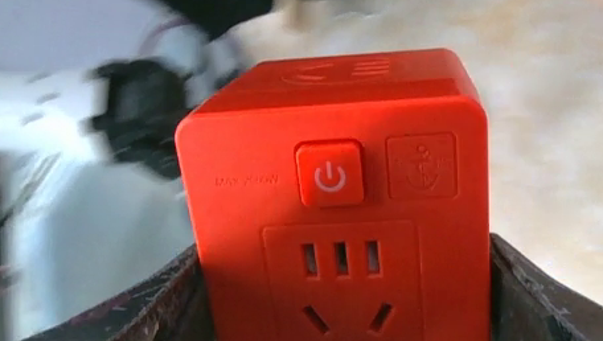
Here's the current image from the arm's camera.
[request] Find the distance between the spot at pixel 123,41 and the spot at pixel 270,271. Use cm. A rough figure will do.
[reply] roughly 75 centimeters
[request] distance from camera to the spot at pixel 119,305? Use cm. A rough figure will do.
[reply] roughly 10 centimeters
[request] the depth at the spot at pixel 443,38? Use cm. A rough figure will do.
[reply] roughly 43 centimeters
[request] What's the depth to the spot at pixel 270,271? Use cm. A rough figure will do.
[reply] roughly 12 centimeters
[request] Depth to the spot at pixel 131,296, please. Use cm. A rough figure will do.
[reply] roughly 11 centimeters
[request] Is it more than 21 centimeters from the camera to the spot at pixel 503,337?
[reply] no
